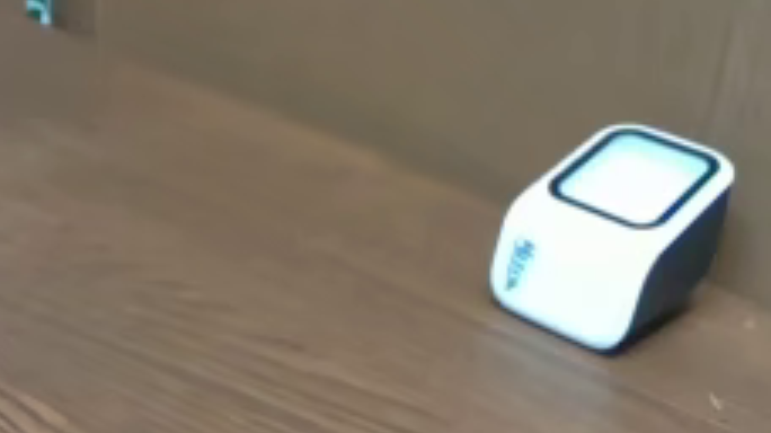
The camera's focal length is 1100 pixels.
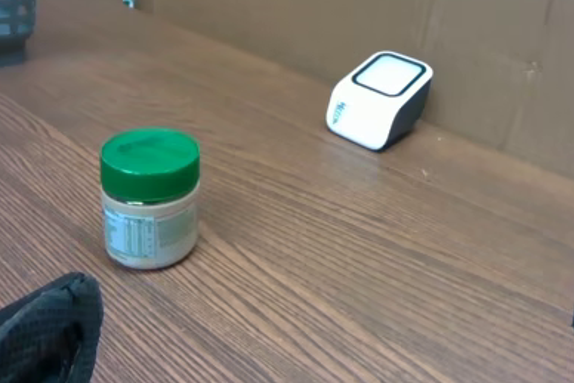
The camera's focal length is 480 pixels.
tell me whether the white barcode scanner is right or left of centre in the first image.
right

